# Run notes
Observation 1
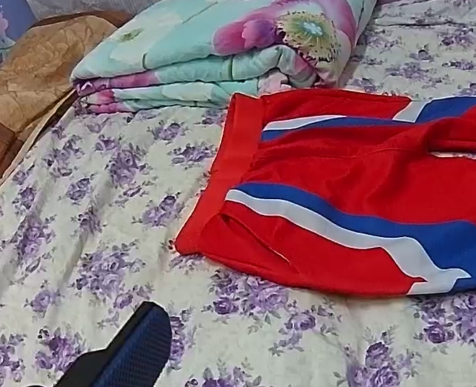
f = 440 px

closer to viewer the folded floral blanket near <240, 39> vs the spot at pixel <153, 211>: the spot at pixel <153, 211>
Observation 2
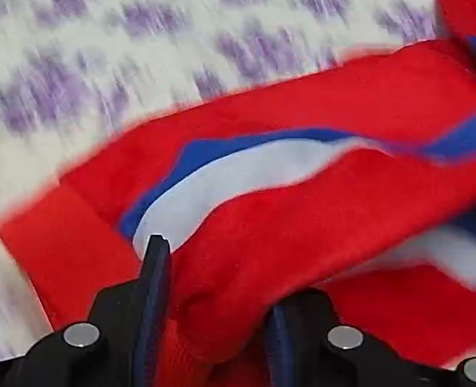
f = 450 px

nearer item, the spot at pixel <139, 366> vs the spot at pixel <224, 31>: the spot at pixel <139, 366>
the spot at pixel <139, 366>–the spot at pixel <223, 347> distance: 0.033 m
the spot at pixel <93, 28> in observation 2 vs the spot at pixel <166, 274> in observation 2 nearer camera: the spot at pixel <166, 274> in observation 2
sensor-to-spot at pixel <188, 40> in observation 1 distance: 0.595 m
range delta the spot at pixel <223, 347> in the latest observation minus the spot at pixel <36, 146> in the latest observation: -0.122 m
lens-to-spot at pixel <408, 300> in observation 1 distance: 0.296 m
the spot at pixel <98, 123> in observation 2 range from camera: 0.242 m
